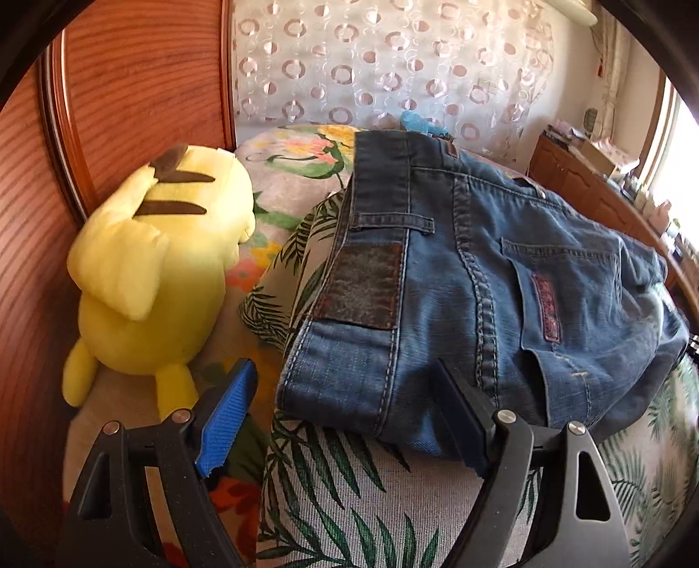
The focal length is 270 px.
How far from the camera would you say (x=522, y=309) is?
129 millimetres

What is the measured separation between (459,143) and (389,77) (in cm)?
68.4

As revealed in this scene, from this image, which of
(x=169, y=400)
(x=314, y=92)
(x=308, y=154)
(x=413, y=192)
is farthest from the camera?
(x=314, y=92)

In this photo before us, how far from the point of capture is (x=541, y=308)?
0.426 feet

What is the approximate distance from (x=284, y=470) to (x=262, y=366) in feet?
0.872

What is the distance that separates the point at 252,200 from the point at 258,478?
1.413 feet

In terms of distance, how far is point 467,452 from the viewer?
2.66 inches

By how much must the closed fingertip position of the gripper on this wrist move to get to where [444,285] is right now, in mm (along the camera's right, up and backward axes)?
(53, 39, -3)

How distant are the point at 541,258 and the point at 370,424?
15.7 centimetres

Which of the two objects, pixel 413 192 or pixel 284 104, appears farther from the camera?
pixel 284 104

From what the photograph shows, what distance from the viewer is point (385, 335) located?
11.9 centimetres

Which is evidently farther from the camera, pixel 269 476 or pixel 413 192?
pixel 413 192

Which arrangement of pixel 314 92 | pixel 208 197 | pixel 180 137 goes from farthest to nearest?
pixel 314 92 → pixel 180 137 → pixel 208 197

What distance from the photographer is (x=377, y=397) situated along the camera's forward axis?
0.101 metres

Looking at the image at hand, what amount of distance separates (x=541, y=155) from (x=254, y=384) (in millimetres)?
2326

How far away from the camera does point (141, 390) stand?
11.05 inches

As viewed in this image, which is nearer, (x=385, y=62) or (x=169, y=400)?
(x=169, y=400)

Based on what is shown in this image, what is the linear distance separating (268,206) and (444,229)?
457 mm

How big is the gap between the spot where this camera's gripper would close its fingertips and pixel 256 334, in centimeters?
25.7

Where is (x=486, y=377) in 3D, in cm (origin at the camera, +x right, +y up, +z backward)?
(6.4, -3.7, -10.5)

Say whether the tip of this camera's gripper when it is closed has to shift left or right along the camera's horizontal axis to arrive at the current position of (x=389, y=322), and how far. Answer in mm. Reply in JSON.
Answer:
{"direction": "right", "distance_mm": 22}

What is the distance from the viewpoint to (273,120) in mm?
1532

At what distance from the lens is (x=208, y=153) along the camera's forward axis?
0.344 metres

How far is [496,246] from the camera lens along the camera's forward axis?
0.506ft

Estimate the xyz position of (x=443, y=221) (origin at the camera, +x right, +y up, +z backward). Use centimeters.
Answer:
(6.5, 4.6, -16.2)

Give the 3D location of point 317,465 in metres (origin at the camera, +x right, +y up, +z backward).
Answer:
(-0.010, -0.069, -0.092)

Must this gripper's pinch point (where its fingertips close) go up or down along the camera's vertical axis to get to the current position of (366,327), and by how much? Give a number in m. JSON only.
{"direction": "up", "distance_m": 0.020}
